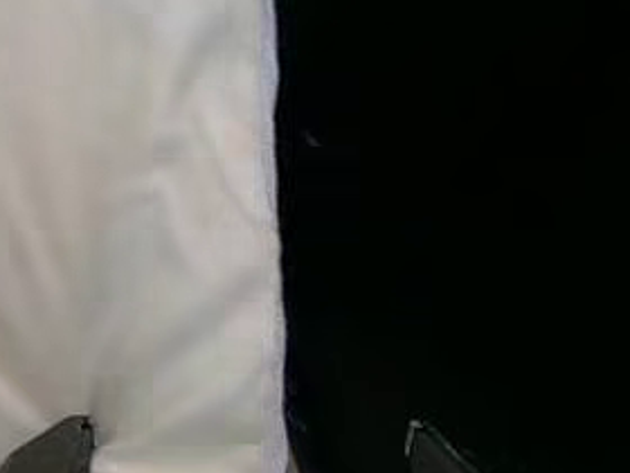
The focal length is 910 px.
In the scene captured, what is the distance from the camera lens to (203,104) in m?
0.117

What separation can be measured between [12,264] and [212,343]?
0.029 meters

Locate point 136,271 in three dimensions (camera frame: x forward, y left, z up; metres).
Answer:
(0.112, 0.022, -0.004)

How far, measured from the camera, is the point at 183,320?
11.1 cm

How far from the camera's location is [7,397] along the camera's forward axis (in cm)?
10.5

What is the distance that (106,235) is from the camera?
0.384 ft

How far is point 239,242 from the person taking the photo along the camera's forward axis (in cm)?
12.4

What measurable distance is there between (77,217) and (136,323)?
0.020 metres

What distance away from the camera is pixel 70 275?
0.380ft

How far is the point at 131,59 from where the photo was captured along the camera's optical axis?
4.74 inches

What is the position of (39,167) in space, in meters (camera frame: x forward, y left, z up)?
(0.122, 0.037, 0.010)

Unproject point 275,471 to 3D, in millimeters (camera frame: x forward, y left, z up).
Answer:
(123, 5, -32)

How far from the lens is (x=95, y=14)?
122 millimetres

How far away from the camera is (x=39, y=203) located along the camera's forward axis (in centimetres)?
12.1

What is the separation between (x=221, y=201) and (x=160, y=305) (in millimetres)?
16
